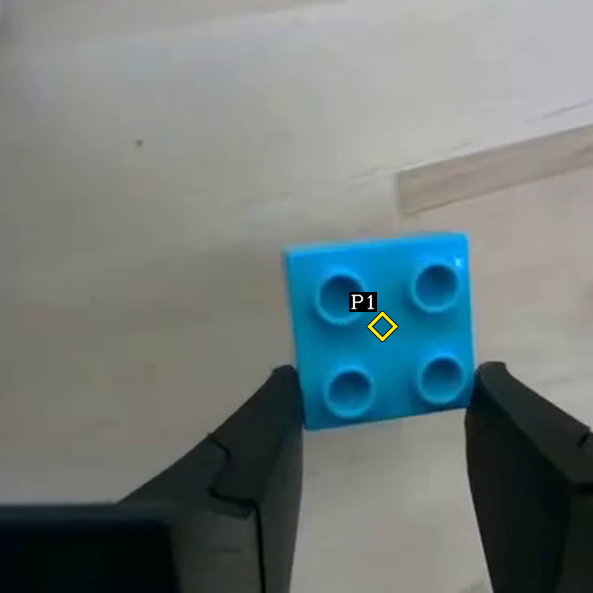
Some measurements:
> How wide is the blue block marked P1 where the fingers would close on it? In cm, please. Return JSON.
{"answer_cm": 3.1}
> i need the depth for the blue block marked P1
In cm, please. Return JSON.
{"answer_cm": 9.4}
